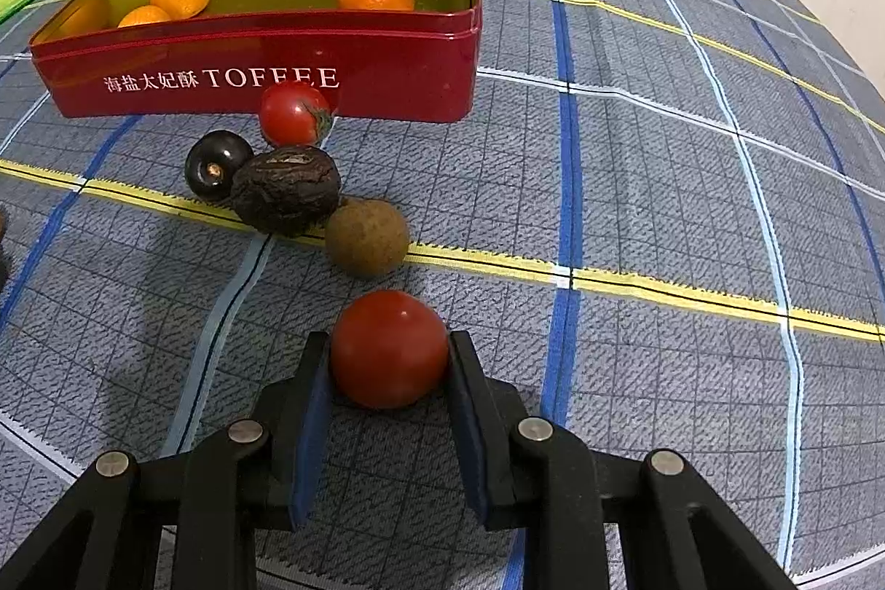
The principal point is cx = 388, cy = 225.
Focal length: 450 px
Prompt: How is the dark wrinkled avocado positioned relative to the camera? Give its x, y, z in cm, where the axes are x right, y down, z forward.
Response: (-3.1, -1.4, 13.5)

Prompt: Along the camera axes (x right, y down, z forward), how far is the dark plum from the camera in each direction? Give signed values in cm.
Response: (-6.2, -2.4, 15.3)

